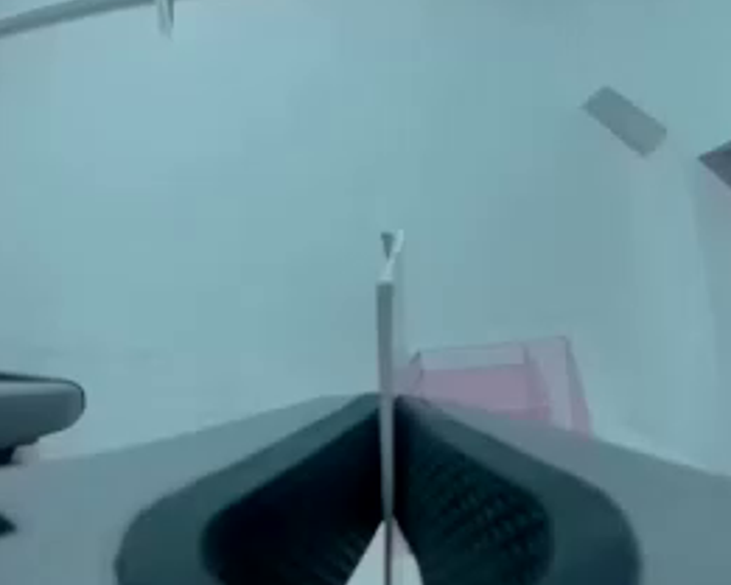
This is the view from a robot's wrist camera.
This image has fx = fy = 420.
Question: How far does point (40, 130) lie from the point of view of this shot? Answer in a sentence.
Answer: Relative to the camera, point (40, 130) sits at a depth of 111.4 centimetres.

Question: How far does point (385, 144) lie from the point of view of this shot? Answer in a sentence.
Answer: Relative to the camera, point (385, 144) sits at a depth of 103.3 centimetres.

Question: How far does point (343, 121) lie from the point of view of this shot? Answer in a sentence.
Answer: Relative to the camera, point (343, 121) sits at a depth of 104.2 centimetres.

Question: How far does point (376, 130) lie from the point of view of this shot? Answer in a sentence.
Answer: Relative to the camera, point (376, 130) sits at a depth of 103.5 centimetres.

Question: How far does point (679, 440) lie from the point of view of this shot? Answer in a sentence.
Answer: Relative to the camera, point (679, 440) sits at a depth of 93.7 centimetres.

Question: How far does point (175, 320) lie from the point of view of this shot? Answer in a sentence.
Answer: Relative to the camera, point (175, 320) sits at a depth of 106.9 centimetres.

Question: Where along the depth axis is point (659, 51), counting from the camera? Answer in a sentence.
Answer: The depth of point (659, 51) is 81.8 centimetres.

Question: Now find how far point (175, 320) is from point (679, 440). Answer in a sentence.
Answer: The straight-line distance between point (679, 440) and point (175, 320) is 132.7 centimetres.

